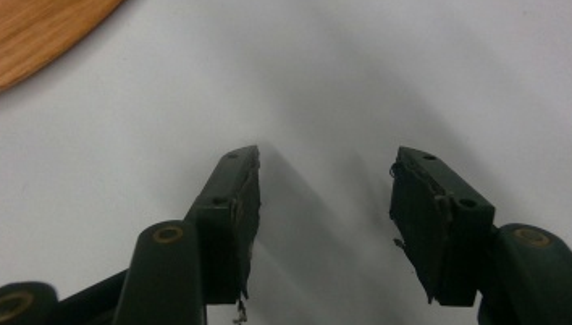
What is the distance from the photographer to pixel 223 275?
0.07m

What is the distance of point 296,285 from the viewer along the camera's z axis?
113 mm

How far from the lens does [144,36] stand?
11.8 cm

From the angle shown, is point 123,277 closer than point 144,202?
Yes

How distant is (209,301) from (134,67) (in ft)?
0.27

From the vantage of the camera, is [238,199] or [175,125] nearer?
[238,199]

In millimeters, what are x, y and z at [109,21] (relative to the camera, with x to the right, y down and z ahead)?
(-59, -47, 117)

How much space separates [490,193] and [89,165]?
0.440ft

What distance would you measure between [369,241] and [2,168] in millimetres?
120

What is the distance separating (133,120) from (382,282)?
98 mm

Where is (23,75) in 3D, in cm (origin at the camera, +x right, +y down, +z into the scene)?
(-8.1, -2.7, 10.9)

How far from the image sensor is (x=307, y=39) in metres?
0.12

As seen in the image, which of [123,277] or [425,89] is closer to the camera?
[123,277]

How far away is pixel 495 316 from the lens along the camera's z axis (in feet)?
0.21

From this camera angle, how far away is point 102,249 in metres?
0.11

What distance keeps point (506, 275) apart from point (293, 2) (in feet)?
0.34

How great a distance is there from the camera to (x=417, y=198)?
0.08 metres

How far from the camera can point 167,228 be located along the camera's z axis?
0.226ft

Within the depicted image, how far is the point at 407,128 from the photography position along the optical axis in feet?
0.40

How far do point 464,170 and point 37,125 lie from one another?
0.14 metres

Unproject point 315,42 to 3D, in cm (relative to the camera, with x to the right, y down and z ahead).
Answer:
(1.0, -4.2, 12.2)
